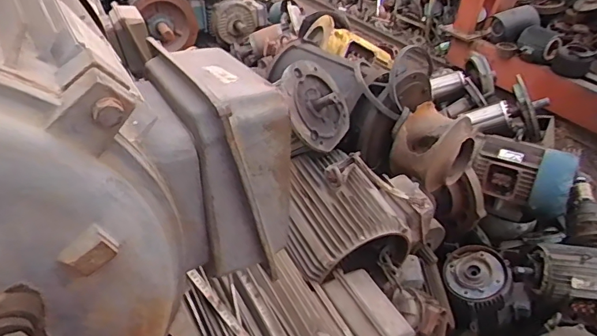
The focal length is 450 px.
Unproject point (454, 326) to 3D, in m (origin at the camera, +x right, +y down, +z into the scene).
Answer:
(0.530, 0.537, 1.523)

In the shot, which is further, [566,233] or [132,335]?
[566,233]

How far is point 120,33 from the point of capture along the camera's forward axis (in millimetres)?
1400

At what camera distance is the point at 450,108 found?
2027 millimetres

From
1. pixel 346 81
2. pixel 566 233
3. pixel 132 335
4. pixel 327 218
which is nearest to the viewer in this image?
pixel 132 335

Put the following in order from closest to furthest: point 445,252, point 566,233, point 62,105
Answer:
point 62,105 < point 566,233 < point 445,252

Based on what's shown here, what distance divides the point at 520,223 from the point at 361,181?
0.800m

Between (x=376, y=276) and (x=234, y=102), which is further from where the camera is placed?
(x=376, y=276)

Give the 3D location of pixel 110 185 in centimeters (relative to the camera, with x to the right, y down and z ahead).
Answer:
(-13.9, 1.3, 33.2)

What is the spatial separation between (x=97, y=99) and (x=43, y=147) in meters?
0.046

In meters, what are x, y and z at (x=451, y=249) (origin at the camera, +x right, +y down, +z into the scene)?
(0.567, 0.302, 1.669)

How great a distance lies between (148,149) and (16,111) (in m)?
0.136

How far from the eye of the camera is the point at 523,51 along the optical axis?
2.552 meters

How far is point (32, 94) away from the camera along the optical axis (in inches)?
11.76

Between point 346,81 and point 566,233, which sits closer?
point 346,81

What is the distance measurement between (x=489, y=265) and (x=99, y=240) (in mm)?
1467

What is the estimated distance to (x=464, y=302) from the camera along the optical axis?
1540mm

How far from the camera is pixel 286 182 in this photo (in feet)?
1.650

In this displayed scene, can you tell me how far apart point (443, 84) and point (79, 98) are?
2036 mm

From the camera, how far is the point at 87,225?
1.047 ft

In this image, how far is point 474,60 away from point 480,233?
34.03 inches

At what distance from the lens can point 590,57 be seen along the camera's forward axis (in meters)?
2.215

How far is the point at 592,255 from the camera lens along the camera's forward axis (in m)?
1.346
